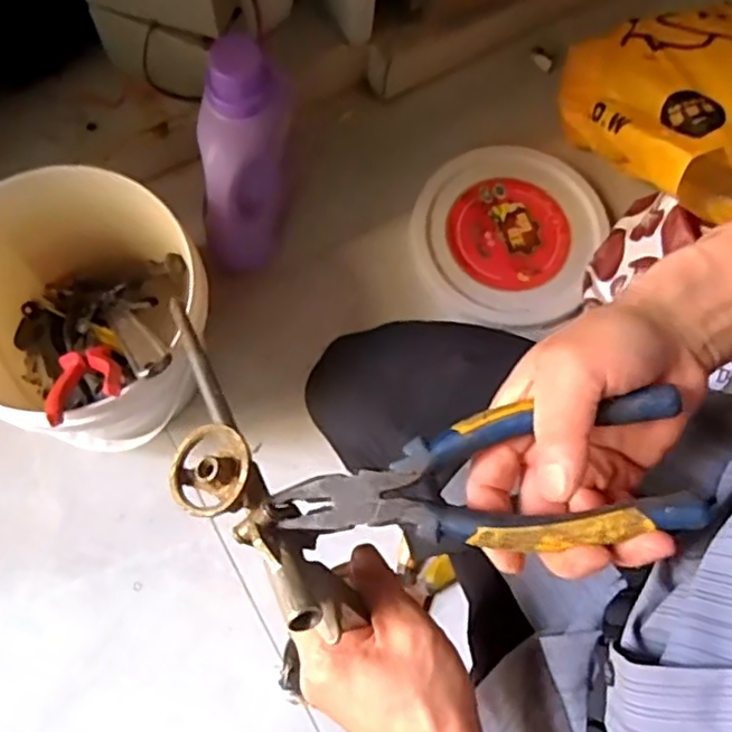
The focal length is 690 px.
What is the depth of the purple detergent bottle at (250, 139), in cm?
65.7
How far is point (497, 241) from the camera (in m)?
0.765
